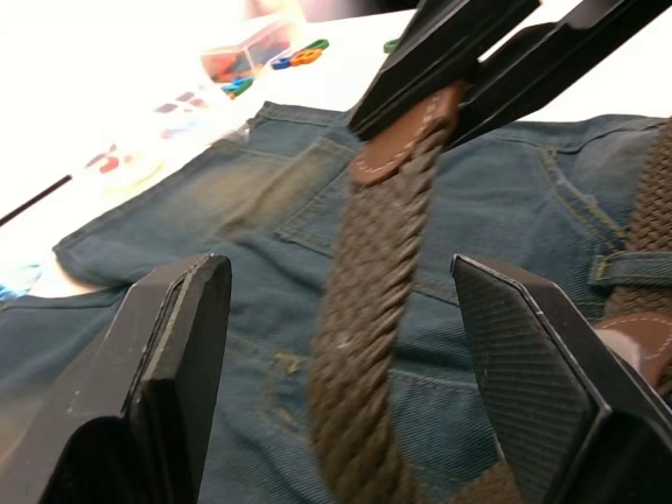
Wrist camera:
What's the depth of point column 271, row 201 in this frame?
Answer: 358 mm
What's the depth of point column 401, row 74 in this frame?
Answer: 114 mm
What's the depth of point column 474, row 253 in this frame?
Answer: 252 mm
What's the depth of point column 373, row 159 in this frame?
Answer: 114 mm
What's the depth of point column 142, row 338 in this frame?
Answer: 63 mm
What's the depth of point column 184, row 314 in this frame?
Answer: 68 mm
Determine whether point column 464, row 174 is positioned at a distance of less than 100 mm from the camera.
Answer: no
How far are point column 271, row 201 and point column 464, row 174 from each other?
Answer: 147 mm
